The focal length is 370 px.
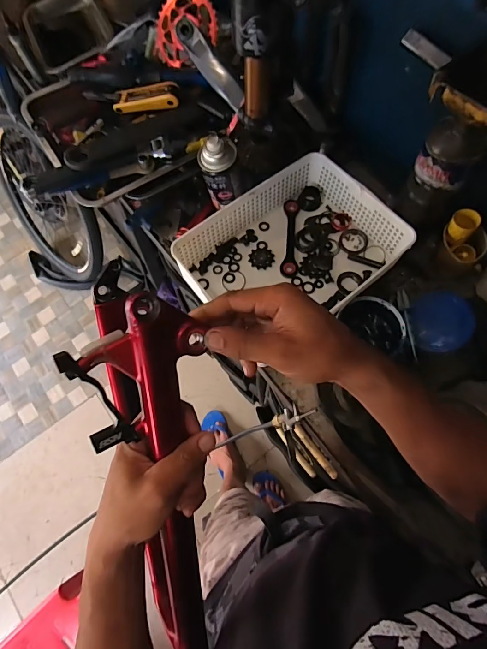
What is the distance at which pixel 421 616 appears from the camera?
243 mm

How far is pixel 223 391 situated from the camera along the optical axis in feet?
4.85

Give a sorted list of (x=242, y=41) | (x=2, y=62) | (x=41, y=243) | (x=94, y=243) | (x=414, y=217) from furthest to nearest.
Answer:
(x=41, y=243), (x=94, y=243), (x=2, y=62), (x=414, y=217), (x=242, y=41)

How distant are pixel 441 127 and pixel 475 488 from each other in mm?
437

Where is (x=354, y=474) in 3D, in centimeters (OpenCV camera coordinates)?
(17.0, 23.0, 56.8)

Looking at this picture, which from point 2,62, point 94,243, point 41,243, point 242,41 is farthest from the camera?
point 41,243

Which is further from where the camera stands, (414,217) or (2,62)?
(2,62)

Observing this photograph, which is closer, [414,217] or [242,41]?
[242,41]

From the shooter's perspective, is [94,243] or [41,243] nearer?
[94,243]

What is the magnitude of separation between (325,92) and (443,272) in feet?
1.31

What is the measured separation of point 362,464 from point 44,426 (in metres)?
1.34

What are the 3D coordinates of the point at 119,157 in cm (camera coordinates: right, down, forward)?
(-21.9, -29.6, 65.8)

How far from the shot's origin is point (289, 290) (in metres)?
0.30

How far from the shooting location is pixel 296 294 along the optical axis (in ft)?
0.98

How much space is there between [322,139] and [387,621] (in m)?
0.78

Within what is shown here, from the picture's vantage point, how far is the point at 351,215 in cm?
68.4

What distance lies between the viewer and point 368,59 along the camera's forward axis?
60.6 cm

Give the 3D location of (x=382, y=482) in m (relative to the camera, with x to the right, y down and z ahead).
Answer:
(0.211, 0.239, 0.562)

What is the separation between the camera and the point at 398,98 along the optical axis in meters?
0.60

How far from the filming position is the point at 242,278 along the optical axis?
656 millimetres

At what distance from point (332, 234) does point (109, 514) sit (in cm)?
56.8

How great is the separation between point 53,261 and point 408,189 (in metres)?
1.58

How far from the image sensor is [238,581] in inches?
20.44
